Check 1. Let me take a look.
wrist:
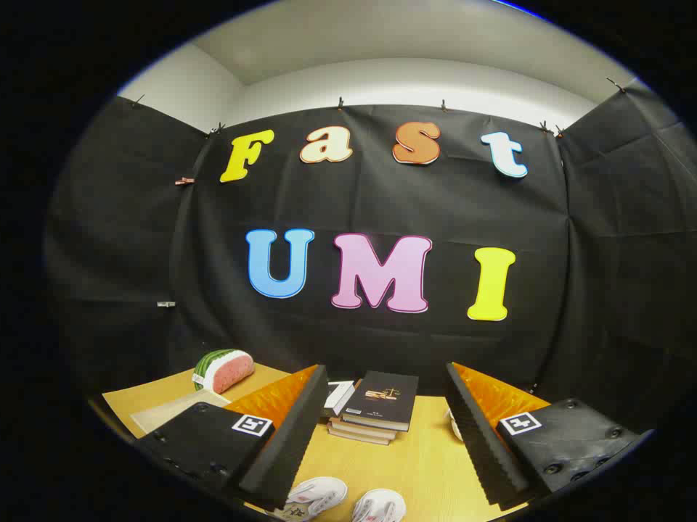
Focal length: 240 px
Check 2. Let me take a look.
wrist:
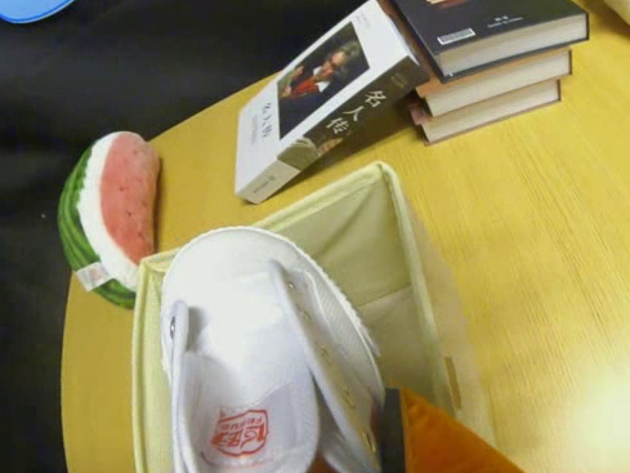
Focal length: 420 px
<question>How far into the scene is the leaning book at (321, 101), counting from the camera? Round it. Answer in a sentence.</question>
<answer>The depth is 42 cm.</answer>
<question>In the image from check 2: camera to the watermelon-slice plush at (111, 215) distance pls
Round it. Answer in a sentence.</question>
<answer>It's roughly 51 cm from the lens.</answer>
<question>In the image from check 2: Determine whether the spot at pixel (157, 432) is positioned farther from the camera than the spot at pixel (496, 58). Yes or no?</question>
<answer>No.</answer>
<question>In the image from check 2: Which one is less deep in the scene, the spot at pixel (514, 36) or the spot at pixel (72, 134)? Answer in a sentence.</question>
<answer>The closer one is the spot at pixel (514, 36).</answer>
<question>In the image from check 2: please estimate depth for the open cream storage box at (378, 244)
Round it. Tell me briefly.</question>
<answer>Approximately 28 cm.</answer>
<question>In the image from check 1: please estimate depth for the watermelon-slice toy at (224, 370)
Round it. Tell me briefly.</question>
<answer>Roughly 64 cm from the viewpoint.</answer>
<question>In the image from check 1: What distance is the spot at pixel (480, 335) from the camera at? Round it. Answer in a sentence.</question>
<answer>It's roughly 75 cm from the lens.</answer>
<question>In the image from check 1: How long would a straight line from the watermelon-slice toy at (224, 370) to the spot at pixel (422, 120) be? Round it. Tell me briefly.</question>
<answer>Close to 137 cm.</answer>
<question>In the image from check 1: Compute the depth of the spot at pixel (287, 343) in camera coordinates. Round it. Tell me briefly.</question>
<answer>91 cm or so.</answer>
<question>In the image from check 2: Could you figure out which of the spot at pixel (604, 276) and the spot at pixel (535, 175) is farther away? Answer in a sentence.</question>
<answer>It's the spot at pixel (535, 175).</answer>
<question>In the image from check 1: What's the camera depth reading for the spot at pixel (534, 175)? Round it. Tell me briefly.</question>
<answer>Looks like 73 cm.</answer>
